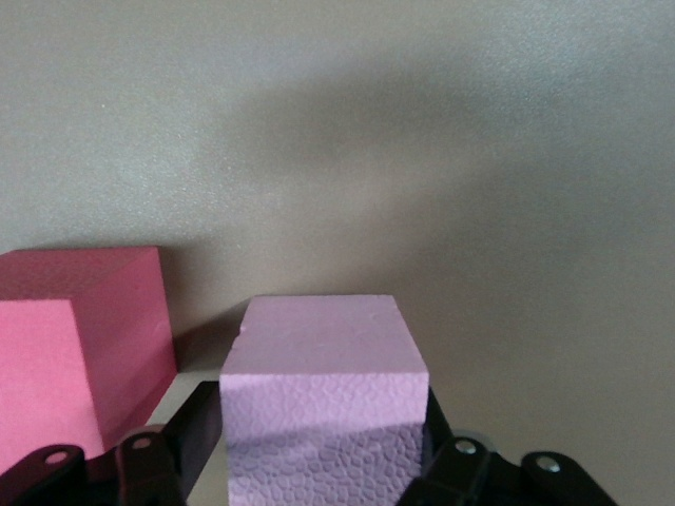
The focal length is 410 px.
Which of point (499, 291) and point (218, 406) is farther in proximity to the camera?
point (499, 291)

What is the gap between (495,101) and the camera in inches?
6.24

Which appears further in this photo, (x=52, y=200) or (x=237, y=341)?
(x=52, y=200)

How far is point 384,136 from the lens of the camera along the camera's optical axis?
0.160 meters

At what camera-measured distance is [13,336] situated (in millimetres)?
113

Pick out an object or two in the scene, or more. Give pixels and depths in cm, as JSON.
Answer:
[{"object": "red block", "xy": [79, 348], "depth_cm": 11.5}, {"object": "pink block", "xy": [322, 394], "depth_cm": 12.0}]

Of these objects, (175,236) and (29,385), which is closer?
(29,385)

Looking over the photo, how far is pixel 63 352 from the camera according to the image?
4.52 inches

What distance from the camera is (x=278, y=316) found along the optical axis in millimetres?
155

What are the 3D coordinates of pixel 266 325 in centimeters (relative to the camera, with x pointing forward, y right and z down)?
(14.8, -2.7, 2.4)

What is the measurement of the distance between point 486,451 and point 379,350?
0.042m

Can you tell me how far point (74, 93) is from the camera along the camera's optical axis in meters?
0.151

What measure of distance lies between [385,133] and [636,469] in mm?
213

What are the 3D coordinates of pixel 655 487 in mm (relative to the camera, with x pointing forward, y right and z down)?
(212, 164, 120)

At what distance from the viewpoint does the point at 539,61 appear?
6.12 inches

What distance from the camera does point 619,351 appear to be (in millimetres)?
190

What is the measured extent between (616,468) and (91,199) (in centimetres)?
27.8

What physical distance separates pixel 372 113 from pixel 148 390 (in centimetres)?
13.6
